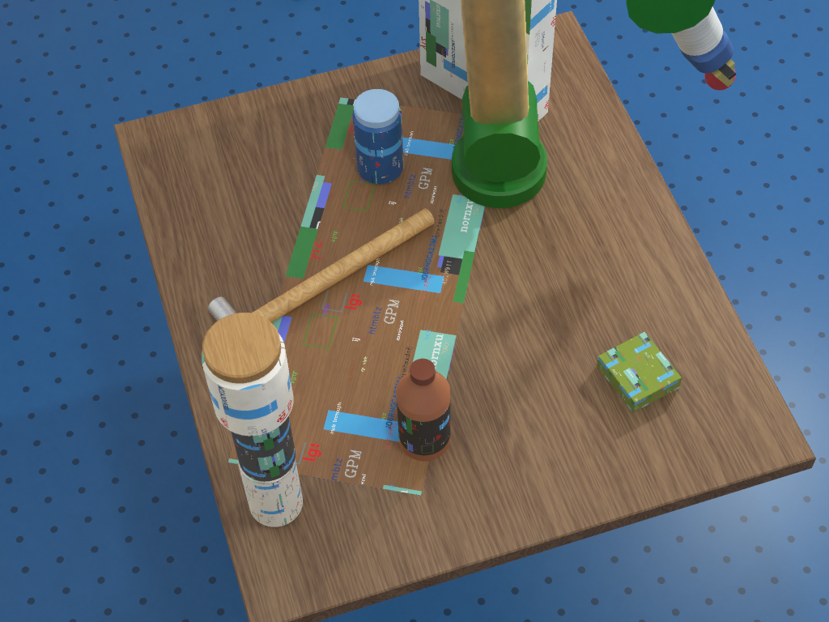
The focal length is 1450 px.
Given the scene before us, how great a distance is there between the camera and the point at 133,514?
248.6cm

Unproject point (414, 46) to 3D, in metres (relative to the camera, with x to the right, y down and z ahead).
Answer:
(0.001, -0.565, 3.098)

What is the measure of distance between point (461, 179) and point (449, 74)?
19.4 centimetres

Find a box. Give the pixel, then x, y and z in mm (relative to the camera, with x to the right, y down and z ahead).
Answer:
[639, 372], at (287, 78, 1850)

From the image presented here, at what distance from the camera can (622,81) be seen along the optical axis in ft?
9.936

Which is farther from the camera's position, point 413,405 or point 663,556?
point 663,556

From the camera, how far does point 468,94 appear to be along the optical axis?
1994 mm

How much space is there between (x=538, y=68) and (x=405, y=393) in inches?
22.24

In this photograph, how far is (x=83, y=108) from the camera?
3.017 meters

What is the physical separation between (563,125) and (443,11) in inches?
9.72

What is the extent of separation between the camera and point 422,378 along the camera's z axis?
1.688 m

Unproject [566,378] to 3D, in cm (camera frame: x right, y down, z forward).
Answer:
(19.7, 8.8, 187.8)

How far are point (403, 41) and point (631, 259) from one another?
127.4cm

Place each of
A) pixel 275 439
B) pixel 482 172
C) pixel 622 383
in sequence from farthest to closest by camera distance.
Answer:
pixel 482 172 > pixel 622 383 > pixel 275 439

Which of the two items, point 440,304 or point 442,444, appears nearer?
point 442,444

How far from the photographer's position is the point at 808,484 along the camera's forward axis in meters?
2.491

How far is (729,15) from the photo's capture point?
3.130 meters

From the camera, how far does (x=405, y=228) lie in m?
1.990

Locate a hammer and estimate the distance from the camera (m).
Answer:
[333,270], 1.951 m
